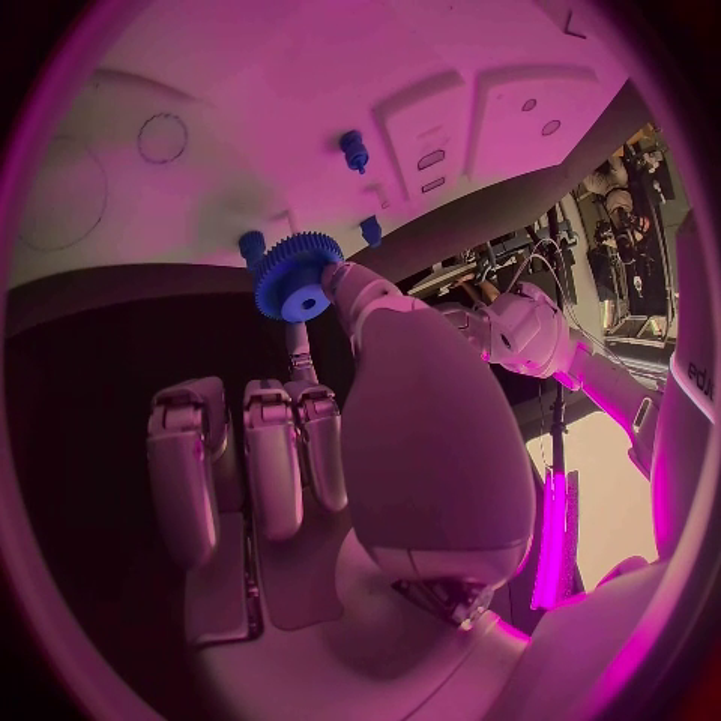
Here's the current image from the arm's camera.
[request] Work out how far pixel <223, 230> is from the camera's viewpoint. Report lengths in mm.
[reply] About 124mm
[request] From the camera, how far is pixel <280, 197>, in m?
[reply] About 0.125m
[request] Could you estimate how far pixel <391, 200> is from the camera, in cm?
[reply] About 18.6cm
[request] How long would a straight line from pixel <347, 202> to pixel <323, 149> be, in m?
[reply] About 0.068m
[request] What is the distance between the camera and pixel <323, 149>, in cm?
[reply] About 10.1cm
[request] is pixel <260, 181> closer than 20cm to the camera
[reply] Yes
